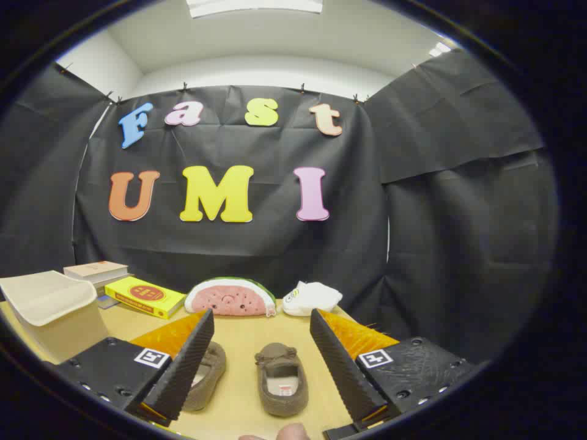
Which is the more faraway one, point (386,271) or point (393,309)? Answer: point (386,271)
Length of the straight line joining point (386,271) and point (372,148) in mm? Answer: approximately 803 mm
How much distance separates the camera from point (361,256) in mm? Answer: approximately 958 mm
What's the camera's distance to point (157,151) in mm? Answer: approximately 822 mm
